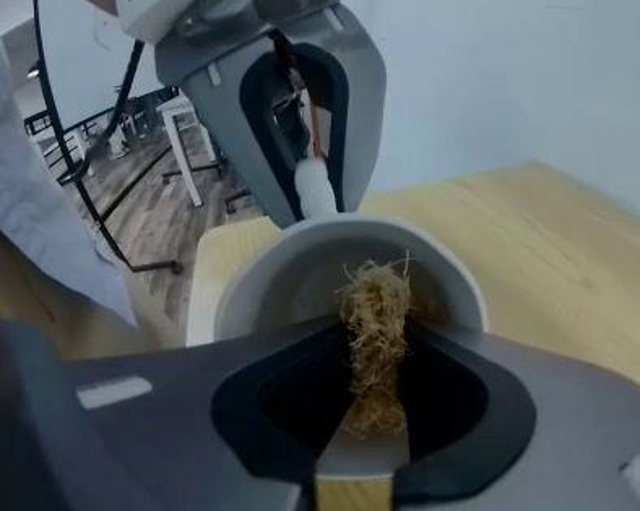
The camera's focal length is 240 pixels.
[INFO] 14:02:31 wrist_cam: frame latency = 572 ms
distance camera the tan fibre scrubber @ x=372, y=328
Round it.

About 10 centimetres from the camera.

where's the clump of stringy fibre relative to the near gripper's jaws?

It's between the two dark jaw pads of the near gripper.

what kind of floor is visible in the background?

The floor looks like grey-brown wood planks.

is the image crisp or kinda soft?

It's a bit soft and blurry overall.

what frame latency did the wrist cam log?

572 ms

